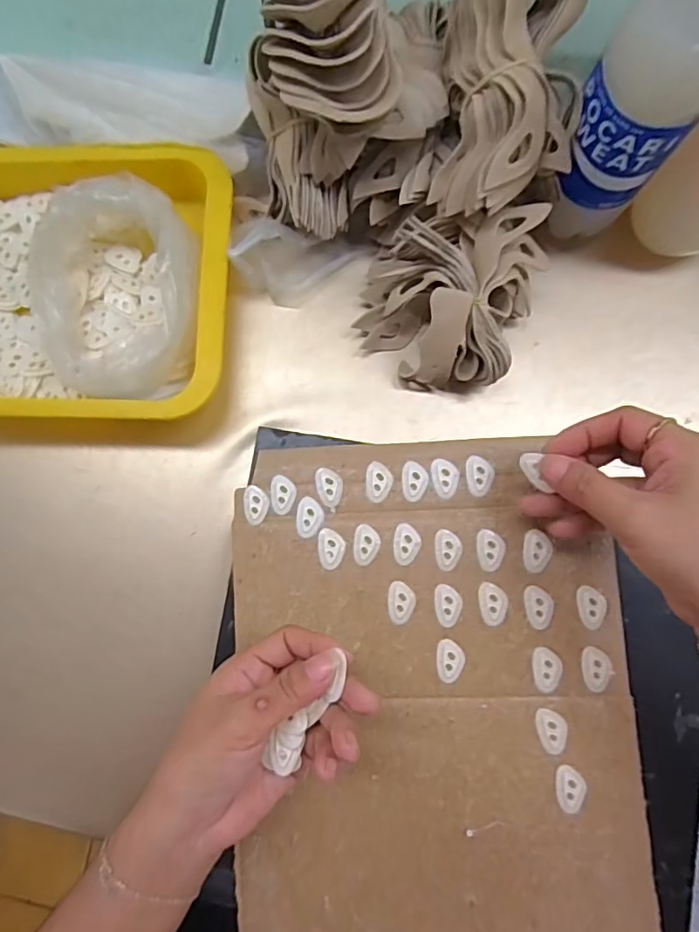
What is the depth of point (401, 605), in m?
0.33
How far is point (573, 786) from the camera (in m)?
0.30
